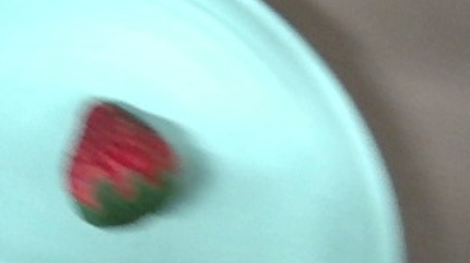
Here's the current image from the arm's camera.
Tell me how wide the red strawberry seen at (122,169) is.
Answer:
Approximately 29 millimetres.
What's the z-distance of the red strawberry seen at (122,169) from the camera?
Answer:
Approximately 176 millimetres.
